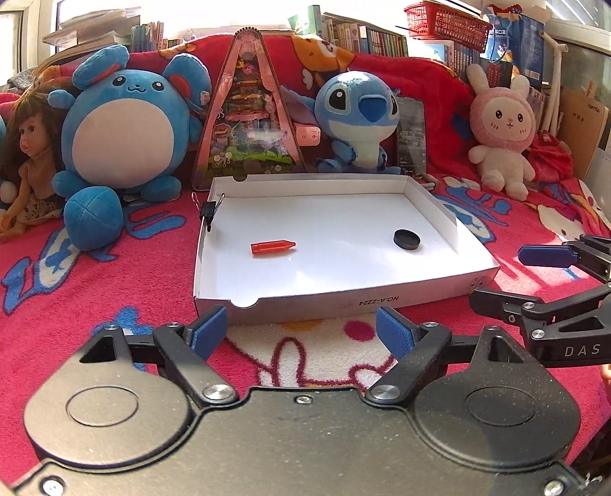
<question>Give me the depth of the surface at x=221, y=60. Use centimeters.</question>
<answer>That's 38.0 centimeters.</answer>
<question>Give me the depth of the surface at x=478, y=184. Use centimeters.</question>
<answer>That's 51.1 centimeters.</answer>
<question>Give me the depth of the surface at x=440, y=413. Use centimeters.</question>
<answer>That's 4.8 centimeters.</answer>
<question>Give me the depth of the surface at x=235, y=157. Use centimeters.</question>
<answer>That's 40.7 centimeters.</answer>
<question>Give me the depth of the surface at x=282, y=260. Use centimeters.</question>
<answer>That's 28.7 centimeters.</answer>
